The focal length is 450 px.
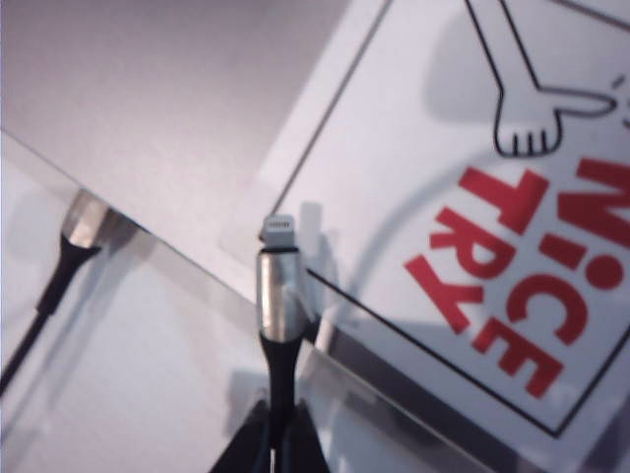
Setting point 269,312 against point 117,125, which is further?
point 117,125

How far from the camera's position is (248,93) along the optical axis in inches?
4.40

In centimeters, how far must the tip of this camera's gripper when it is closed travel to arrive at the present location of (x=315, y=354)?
3.0

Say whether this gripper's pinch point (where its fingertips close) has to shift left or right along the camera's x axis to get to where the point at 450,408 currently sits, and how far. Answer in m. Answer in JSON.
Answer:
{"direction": "right", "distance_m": 0.036}

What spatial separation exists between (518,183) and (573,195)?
0.011m

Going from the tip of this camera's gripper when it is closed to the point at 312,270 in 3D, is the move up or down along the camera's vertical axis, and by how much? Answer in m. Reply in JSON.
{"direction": "up", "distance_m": 0.030}

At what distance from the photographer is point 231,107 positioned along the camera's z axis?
0.113 meters

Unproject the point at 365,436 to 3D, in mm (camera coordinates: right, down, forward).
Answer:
(11, 52, 118)

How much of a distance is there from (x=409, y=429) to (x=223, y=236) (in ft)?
0.224

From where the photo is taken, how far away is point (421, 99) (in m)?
0.100

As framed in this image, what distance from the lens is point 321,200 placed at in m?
0.105

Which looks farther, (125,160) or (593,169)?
(125,160)

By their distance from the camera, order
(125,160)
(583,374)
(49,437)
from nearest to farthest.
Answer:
(583,374)
(125,160)
(49,437)

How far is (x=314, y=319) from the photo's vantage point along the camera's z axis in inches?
4.05

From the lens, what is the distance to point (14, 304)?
15.4 centimetres

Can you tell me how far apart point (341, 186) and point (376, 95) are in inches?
0.88

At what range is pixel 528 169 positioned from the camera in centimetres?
9.3

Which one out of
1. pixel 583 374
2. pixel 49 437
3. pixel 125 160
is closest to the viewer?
pixel 583 374

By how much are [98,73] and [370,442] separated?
0.124 metres

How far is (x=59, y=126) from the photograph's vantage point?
0.419 ft

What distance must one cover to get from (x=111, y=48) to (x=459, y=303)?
0.113 meters

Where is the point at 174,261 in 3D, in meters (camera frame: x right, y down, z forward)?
(-0.046, 0.007, 0.137)

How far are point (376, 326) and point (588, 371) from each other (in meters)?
0.042

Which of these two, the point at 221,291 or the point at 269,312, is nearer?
the point at 269,312

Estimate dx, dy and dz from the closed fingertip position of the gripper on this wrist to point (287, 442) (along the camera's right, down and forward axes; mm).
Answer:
(3, 0, -11)

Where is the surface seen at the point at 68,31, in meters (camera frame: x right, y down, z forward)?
(-0.073, -0.059, 0.129)

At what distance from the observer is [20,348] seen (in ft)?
0.452
